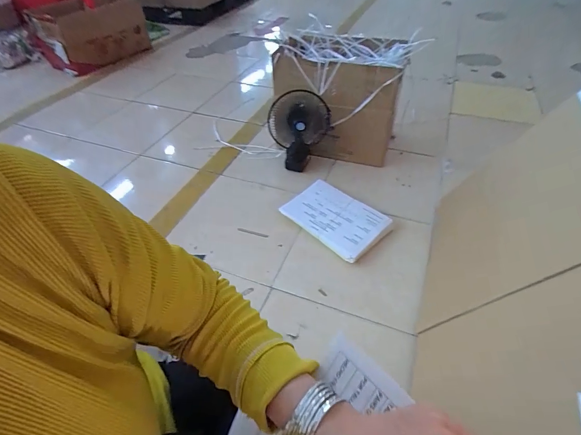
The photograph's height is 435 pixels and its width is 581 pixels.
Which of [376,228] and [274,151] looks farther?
[274,151]

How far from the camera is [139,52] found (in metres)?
2.469

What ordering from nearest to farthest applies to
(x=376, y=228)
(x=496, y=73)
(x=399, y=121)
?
(x=376, y=228) < (x=399, y=121) < (x=496, y=73)

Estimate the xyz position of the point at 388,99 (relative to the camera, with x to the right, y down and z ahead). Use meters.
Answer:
(0.337, -0.404, 1.116)

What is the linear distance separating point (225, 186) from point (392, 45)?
814 mm

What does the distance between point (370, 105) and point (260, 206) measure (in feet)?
1.714

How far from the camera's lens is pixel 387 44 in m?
1.191

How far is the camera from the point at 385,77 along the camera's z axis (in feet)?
3.430

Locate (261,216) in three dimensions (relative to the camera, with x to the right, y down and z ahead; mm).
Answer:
(-99, -2, 1115)

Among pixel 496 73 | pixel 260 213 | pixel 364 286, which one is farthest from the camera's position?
pixel 496 73

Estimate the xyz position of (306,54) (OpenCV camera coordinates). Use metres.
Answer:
(0.062, -0.642, 1.275)

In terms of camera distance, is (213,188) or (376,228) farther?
(213,188)

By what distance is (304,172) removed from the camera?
1299 millimetres

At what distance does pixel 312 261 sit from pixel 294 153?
0.516 meters

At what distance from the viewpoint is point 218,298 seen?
30.9cm

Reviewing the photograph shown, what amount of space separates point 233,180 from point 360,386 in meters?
1.102

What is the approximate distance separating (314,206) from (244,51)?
1.867 m

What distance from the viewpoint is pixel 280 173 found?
1296 millimetres

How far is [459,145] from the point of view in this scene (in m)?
1.430

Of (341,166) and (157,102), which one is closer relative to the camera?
(341,166)

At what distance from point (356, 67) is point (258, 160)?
0.524m

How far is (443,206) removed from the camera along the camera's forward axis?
1085 millimetres

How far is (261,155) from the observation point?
4.508 ft
